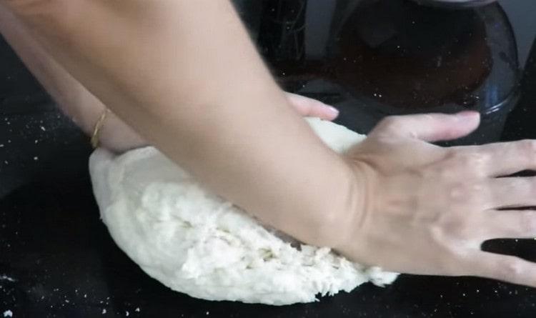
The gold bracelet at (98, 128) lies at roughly 756 millimetres from the camera.
